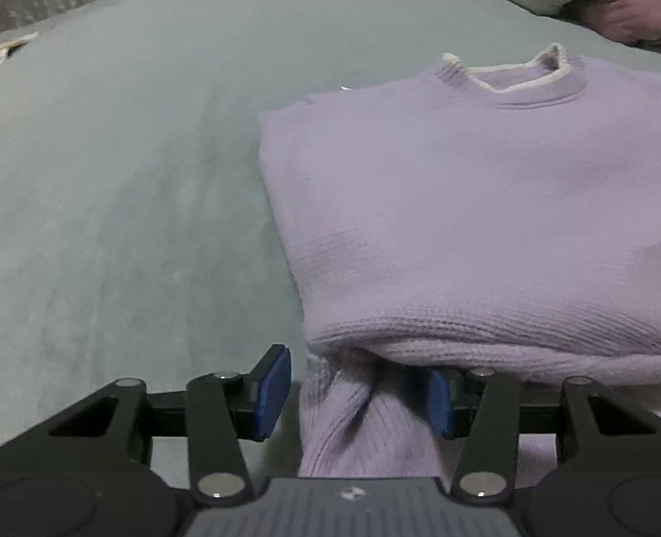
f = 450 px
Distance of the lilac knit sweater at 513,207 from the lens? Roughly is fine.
186 millimetres
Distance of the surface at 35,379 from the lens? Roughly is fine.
177 millimetres
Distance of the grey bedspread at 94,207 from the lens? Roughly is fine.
269 millimetres
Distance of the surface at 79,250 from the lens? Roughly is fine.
240 millimetres
